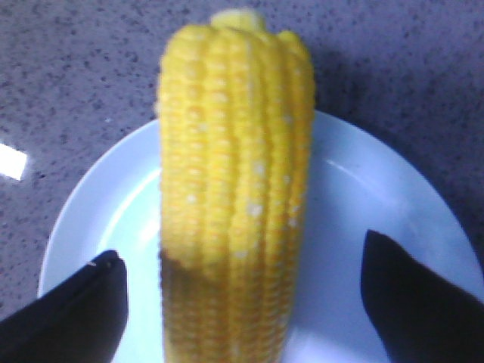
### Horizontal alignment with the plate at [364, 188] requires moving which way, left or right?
right

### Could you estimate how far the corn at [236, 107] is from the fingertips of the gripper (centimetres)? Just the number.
5.2

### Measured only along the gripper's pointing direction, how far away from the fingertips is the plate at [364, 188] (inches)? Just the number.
1.7

